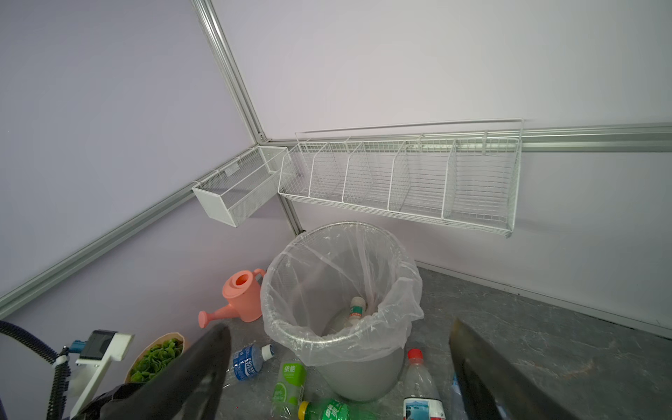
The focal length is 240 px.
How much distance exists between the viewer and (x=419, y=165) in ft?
1.860

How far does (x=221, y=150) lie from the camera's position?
0.750m

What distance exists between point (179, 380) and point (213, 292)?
812mm

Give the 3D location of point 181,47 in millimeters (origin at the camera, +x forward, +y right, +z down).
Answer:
(635, -423, -395)

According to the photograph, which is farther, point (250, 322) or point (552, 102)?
point (250, 322)

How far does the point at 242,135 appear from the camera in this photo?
31.54 inches

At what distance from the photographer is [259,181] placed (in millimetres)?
824

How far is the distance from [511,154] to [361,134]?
32.3cm

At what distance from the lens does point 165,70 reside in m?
0.612

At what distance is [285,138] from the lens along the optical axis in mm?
774

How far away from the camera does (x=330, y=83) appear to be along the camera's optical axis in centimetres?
57.9

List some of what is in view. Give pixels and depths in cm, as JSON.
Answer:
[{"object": "bottle", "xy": [357, 306], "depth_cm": 60.7}, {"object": "bin", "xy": [327, 342], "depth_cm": 34.0}]

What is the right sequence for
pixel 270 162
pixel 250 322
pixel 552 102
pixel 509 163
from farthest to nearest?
1. pixel 270 162
2. pixel 250 322
3. pixel 509 163
4. pixel 552 102

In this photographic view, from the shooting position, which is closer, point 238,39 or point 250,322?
point 238,39

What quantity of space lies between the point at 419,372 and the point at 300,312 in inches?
10.82

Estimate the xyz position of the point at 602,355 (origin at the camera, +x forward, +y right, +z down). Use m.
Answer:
(0.472, 0.532, 0.283)

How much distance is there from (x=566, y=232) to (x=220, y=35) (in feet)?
3.232

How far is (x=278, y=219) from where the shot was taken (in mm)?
945
